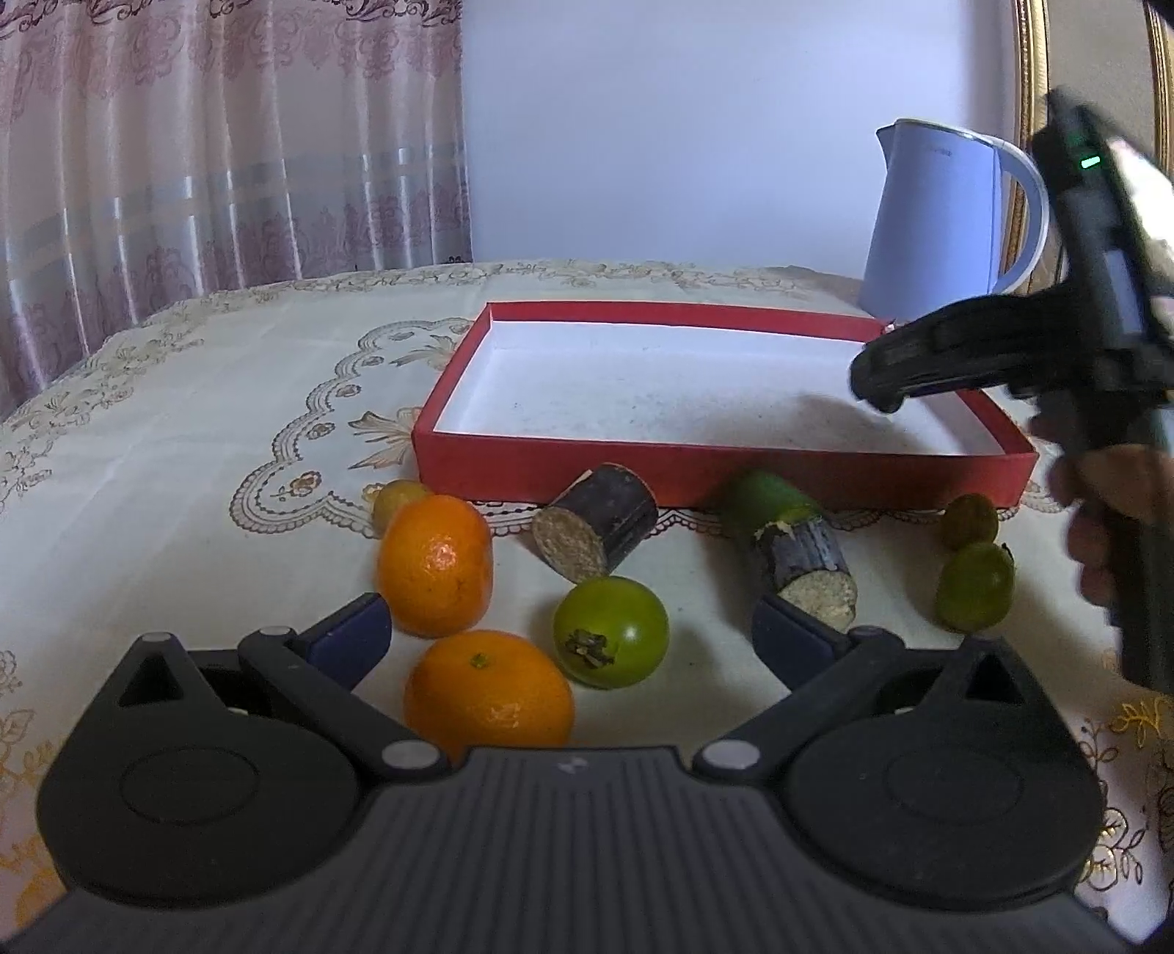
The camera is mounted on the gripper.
The cream embroidered cloth at pixel 193,481 is at a depth of 24.4 cm.
A gripper closing on the green round fruit at pixel 609,624 needs an opening of about 3.3 cm.
As for the green round fruit at pixel 609,624 and the blue kettle at pixel 935,253, the farther away is the blue kettle.
